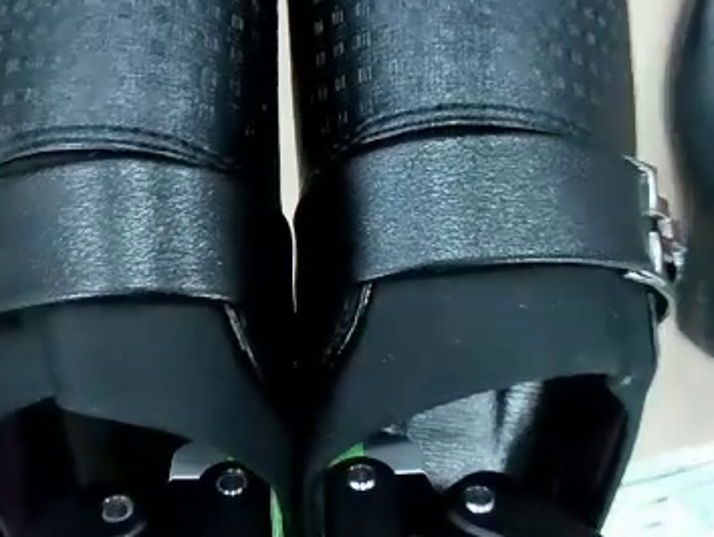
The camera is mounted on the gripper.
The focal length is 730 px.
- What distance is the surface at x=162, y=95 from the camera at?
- 0.109 m
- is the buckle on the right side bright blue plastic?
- no, it's silver and looks like metal
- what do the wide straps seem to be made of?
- leather or faux leather
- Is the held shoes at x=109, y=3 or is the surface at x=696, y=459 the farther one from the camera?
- The surface at x=696, y=459
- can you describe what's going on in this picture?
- two black, leathery items that look like a pair of boots or shoes sit side by side, each with a wide strap across it. black gripper parts with shiny screws show along the bottom edge. behind them is a beige surface, with another dark object at the right and a pale greenish patch in the lower right corner.
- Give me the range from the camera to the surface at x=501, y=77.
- 0.113 m
